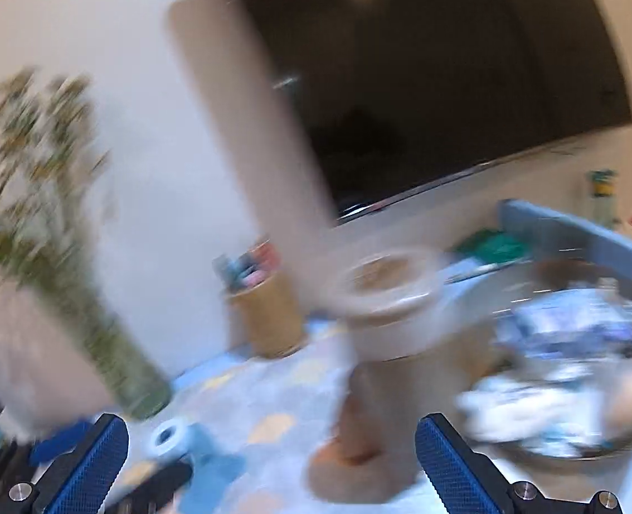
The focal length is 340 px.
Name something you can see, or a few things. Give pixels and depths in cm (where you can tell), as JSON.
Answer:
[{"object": "dark screen", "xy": [461, 62], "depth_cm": 42.1}, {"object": "glass bowl", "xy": [561, 369]}]

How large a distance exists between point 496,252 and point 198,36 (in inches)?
22.35

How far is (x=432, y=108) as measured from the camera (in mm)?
428

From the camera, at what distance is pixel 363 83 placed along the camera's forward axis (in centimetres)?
39.7

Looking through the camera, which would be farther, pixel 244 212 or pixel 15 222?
pixel 244 212

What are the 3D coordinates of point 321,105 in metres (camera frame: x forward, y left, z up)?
(0.391, -0.012, 0.185)

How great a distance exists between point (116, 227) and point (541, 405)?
54.2cm

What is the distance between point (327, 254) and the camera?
1.826ft

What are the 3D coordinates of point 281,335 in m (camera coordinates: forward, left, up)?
(0.469, 0.048, -0.109)

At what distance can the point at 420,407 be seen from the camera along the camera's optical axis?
0.175 meters

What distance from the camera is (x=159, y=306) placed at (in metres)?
0.499

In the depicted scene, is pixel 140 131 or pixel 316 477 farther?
pixel 140 131

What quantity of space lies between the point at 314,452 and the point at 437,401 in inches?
7.22

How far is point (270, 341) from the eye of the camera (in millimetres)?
466

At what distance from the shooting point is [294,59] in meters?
0.369

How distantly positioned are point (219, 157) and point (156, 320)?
10.84 inches

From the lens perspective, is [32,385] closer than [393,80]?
No

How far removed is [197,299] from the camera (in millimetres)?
516
